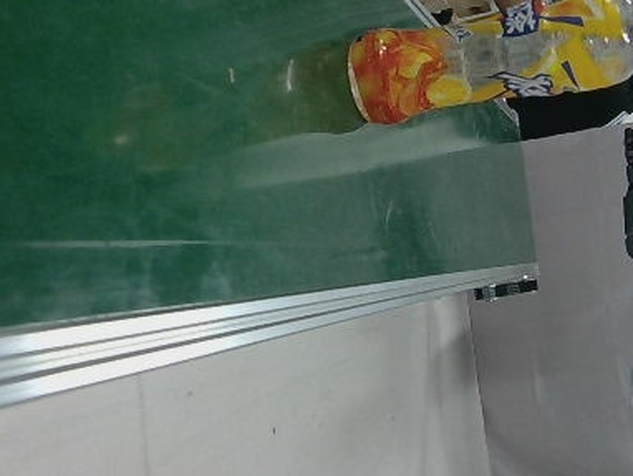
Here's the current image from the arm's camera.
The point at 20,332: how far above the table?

About 0.0 cm

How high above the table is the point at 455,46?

About 6.4 cm

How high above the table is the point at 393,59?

About 2.8 cm

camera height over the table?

About 15.4 cm

